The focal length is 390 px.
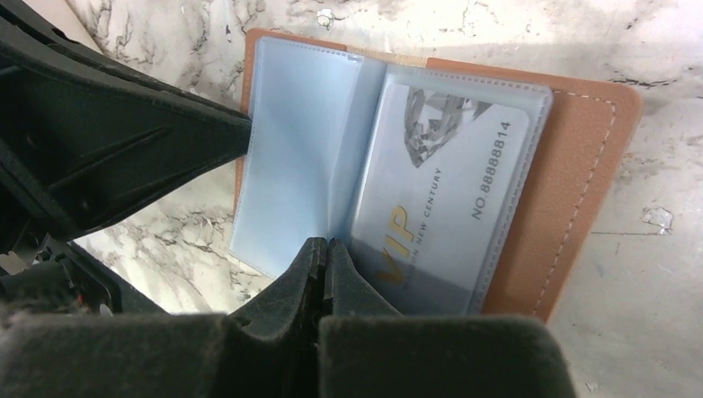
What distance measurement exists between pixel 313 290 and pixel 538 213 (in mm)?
62

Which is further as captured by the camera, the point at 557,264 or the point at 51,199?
the point at 51,199

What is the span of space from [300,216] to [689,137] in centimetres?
12.1

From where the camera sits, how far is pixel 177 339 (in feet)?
0.104

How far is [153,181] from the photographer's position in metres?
0.161

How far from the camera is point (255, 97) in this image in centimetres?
16.1

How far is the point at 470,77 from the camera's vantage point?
0.103 m

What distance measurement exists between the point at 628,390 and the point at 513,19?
11.8 centimetres

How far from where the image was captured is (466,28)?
0.123 m

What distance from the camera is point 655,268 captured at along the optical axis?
10.9 centimetres

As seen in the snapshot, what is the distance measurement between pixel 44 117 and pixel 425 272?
140mm

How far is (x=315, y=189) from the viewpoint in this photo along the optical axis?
148 mm

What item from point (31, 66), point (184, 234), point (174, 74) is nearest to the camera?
point (31, 66)

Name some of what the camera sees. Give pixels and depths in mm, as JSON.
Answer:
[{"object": "silver VIP credit card", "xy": [445, 186], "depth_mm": 112}, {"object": "flat brown leather-like card holder", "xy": [580, 178], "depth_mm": 97}]

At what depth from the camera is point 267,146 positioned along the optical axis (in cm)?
16.1

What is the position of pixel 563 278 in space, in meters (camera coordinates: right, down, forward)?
(0.056, 0.021, 0.103)

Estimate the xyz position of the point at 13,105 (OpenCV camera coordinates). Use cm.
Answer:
(-11.2, -3.1, 12.5)

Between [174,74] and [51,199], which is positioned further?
[174,74]
